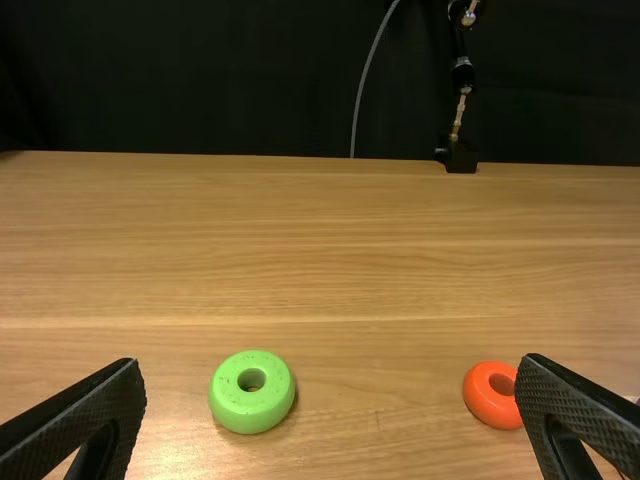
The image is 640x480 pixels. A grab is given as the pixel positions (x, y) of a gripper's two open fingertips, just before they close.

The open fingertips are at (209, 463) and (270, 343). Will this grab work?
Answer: Yes

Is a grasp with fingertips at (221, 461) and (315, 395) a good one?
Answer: No

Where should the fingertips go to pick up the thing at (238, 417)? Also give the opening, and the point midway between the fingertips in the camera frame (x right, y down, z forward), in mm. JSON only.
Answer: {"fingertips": [[191, 406], [310, 391]], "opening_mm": 73, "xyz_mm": [-44, 100, 242]}

